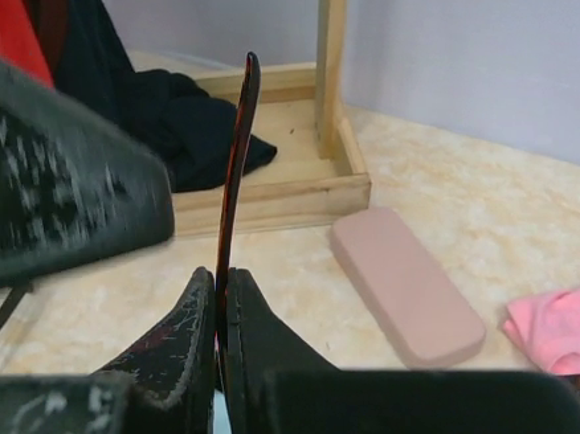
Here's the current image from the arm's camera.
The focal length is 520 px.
I need the width of the pink case at column 431, row 326. Answer in a sentence.
Answer:
In reality, the pink case at column 431, row 326 is 75 mm wide.
how far away is the pink case at column 431, row 326 from the camera in this shot
Answer in a sentence.
Answer:
Judging by eye, the pink case at column 431, row 326 is 420 mm from the camera.
Whats the length of the pink case at column 431, row 326
Answer in a sentence.
Answer:
The actual length of the pink case at column 431, row 326 is close to 161 mm.
